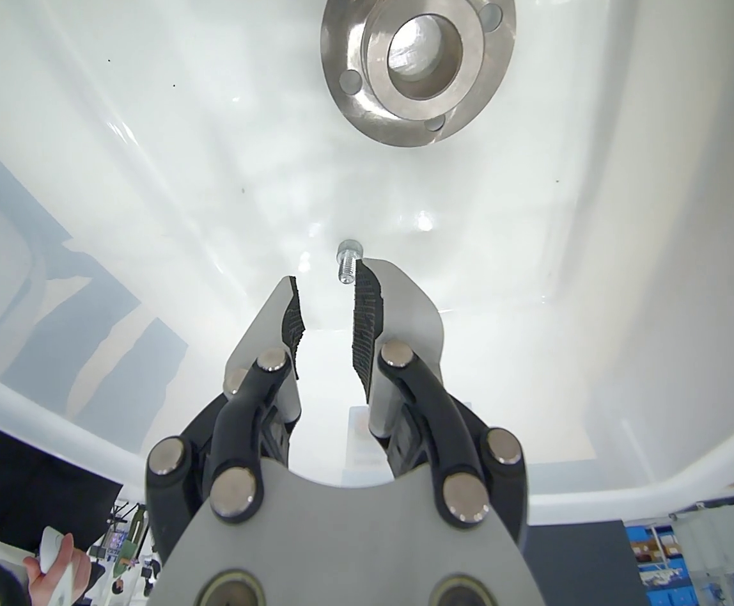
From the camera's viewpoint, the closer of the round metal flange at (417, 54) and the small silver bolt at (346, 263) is the round metal flange.
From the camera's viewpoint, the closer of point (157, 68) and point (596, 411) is point (157, 68).
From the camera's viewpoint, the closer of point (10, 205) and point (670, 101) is point (670, 101).
